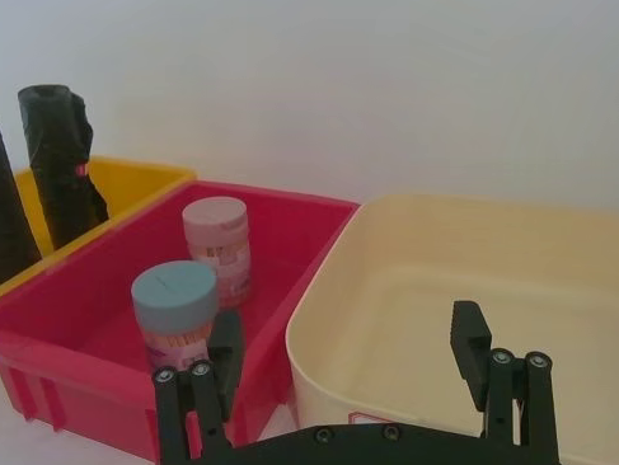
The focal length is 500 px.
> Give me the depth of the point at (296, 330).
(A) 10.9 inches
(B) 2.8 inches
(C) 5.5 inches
A
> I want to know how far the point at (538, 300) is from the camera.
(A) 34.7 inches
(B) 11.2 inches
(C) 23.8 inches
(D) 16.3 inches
D
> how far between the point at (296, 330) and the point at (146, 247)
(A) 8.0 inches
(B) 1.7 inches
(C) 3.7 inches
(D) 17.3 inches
A
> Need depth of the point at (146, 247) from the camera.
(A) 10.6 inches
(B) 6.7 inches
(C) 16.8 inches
C
